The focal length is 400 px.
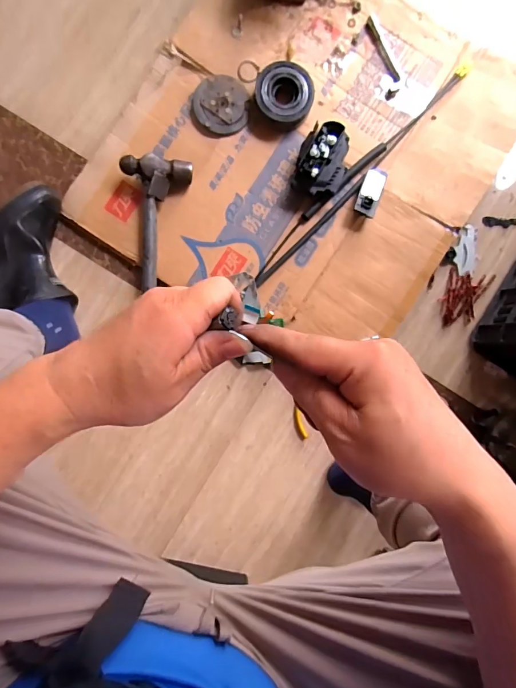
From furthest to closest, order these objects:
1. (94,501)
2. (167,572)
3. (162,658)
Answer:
(94,501)
(167,572)
(162,658)

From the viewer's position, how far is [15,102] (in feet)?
2.375

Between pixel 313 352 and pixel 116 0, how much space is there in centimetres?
88.1

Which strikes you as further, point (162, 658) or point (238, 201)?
point (238, 201)

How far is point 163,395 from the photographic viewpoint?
232 millimetres

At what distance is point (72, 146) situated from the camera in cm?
72.7

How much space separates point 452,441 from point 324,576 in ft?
1.054

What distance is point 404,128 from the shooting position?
2.420ft

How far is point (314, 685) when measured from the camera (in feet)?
1.185

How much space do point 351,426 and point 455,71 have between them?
81.9cm

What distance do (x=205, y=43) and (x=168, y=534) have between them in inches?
35.33

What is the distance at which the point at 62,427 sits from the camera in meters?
0.229

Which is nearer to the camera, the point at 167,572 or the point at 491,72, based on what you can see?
the point at 167,572

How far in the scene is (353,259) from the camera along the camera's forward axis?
0.728 metres

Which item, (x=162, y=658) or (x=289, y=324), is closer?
(x=162, y=658)

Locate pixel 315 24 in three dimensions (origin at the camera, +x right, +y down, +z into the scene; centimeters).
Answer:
(10.7, -59.2, 73.9)

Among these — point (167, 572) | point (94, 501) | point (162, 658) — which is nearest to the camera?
point (162, 658)

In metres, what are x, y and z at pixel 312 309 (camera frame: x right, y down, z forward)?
(0.098, -0.063, 0.723)

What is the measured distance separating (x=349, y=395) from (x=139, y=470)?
0.620m

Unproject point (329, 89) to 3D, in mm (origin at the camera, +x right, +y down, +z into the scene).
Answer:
(133, -474, 741)

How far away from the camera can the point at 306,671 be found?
0.367 m

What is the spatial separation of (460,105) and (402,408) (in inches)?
30.41

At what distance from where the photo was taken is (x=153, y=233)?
0.696 meters
